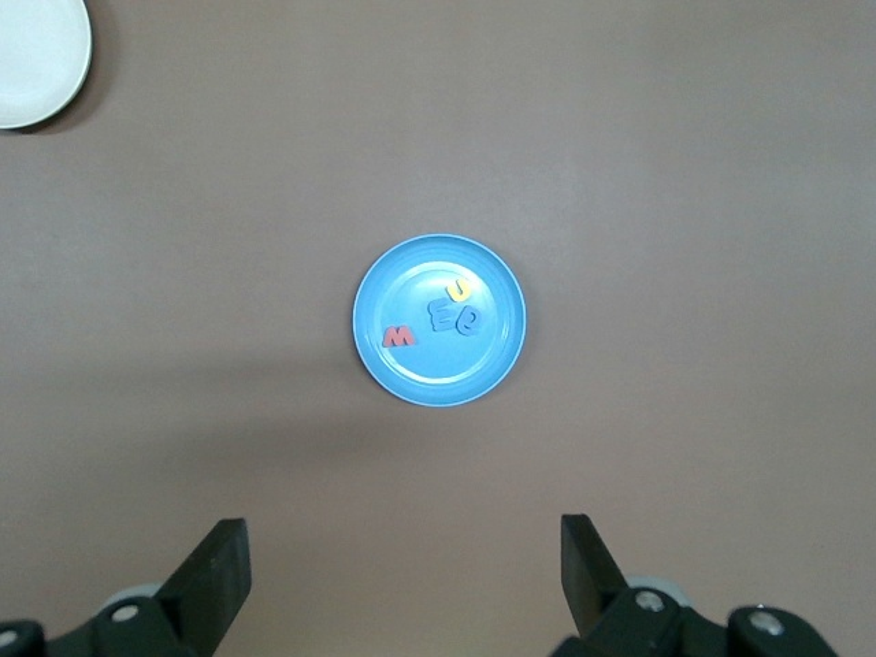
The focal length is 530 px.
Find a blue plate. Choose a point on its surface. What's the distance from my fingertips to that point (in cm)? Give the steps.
Where the fingertips would meet: at (406, 523), depth: about 16.4 cm
Blue plate: at (440, 308), depth: about 61.9 cm
Forward = object depth - fingertip depth = 61.9 - 16.4 = 45.5 cm
Right of the fingertips: about 1.0 cm
Down from the fingertips: about -8.5 cm
Straight-line distance = sqrt(forward^2 + right^2 + down^2) = sqrt(45.5^2 + 1.0^2 + (-8.5)^2) = 46.3 cm
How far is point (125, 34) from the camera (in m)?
0.577
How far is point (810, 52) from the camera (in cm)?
61.8
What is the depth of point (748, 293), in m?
0.642
